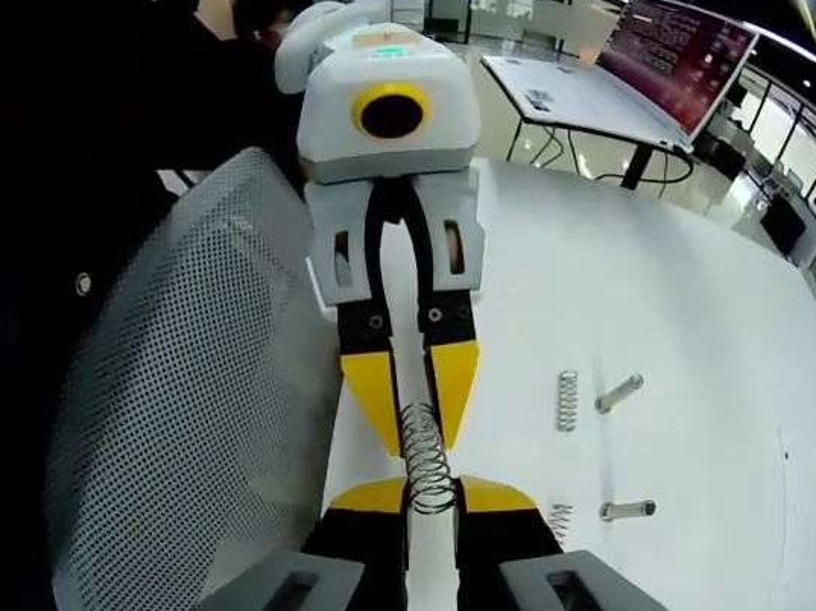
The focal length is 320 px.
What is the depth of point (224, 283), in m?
0.188
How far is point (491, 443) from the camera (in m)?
0.235
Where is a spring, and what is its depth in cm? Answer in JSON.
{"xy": [427, 467], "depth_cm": 12.3}
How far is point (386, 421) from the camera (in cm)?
13.1
